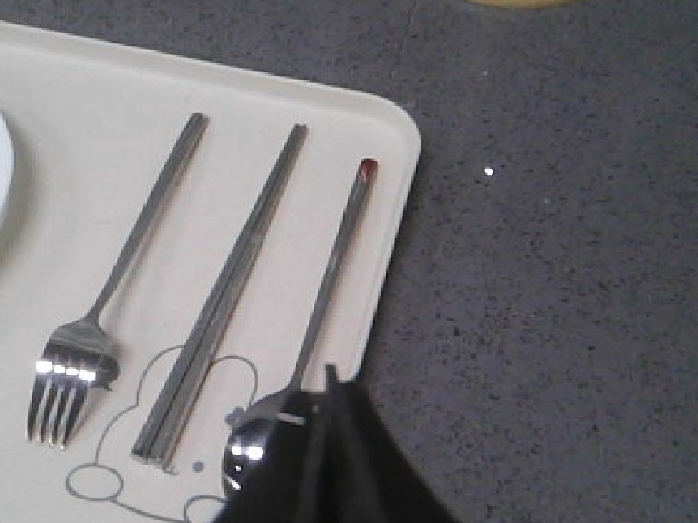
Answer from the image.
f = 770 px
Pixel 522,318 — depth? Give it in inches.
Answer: 13.5
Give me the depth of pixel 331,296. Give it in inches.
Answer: 13.5
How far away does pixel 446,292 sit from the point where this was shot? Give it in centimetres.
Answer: 35.0
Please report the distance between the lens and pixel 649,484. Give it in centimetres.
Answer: 30.2
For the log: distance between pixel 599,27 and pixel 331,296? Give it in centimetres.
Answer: 24.7
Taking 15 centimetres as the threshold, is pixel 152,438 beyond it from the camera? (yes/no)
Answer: Yes
